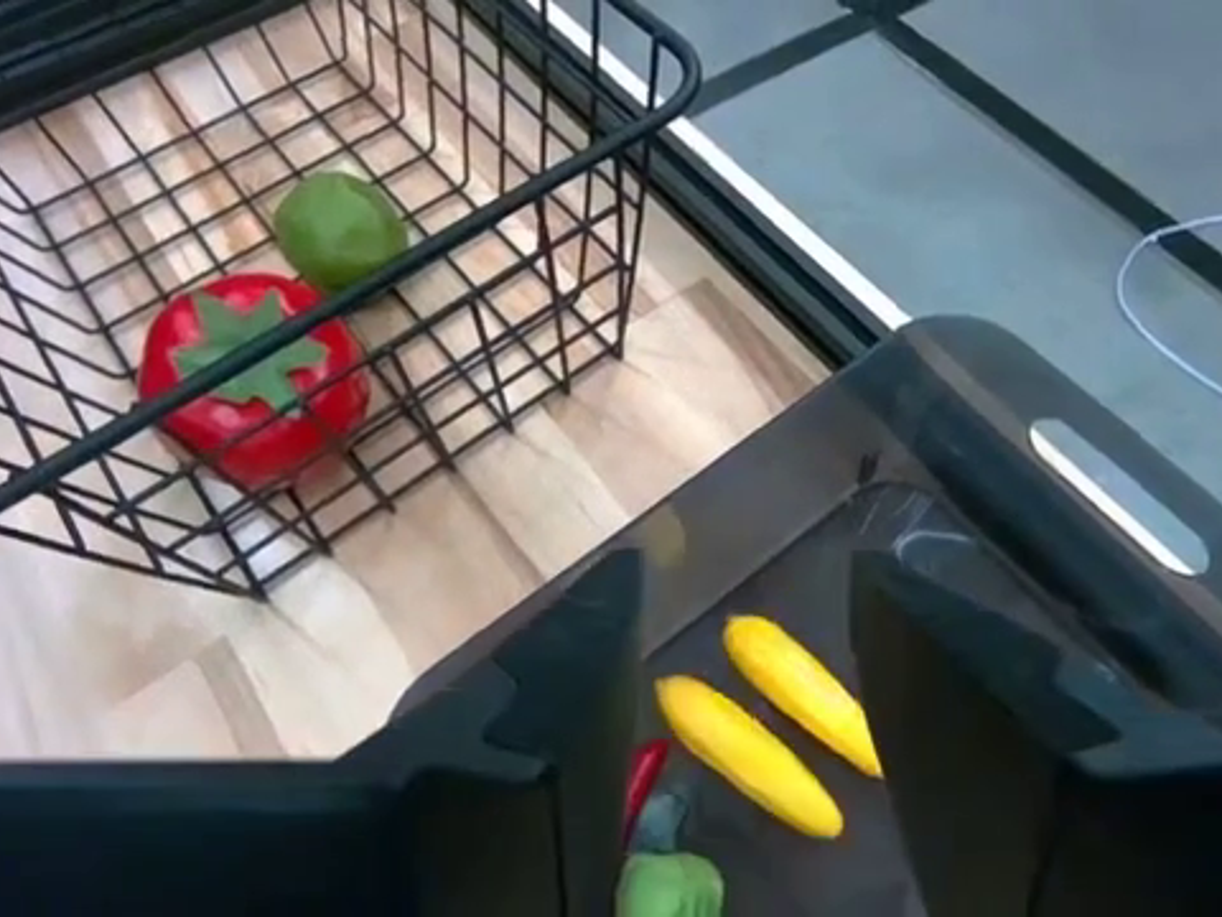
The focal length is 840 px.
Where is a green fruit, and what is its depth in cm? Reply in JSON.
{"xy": [337, 227], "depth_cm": 30.6}
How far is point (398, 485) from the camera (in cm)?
29.9
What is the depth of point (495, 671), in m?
0.07
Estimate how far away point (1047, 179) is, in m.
1.51
